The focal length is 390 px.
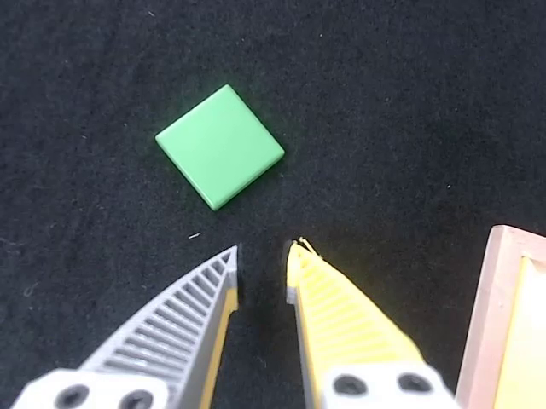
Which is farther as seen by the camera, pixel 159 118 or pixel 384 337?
pixel 159 118

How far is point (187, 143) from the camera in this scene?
13.9cm

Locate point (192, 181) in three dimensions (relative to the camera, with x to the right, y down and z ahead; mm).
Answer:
(-25, -6, 138)

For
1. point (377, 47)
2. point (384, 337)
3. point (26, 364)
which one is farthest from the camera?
point (377, 47)

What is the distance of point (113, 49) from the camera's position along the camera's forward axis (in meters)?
0.149

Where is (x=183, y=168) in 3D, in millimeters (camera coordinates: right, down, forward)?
(-28, -11, 138)

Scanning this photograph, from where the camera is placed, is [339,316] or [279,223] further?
[279,223]

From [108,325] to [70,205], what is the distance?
45 millimetres

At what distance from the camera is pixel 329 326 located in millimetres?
95

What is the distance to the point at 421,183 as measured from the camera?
15.3 centimetres

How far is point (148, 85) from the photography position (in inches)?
5.83

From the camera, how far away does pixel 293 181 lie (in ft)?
0.488

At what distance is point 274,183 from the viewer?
0.148m

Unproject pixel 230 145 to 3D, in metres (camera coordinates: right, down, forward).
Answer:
(-0.012, -0.020, 0.140)

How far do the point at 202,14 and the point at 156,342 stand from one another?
0.409 ft

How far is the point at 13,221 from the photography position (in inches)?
5.43

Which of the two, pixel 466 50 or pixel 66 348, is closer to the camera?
pixel 66 348

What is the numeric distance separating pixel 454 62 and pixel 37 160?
0.167 m

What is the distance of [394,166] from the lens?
0.153m

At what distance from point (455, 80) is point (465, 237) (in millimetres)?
64

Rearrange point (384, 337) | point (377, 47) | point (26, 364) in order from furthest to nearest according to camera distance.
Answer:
point (377, 47) > point (26, 364) > point (384, 337)

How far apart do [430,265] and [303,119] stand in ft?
0.245
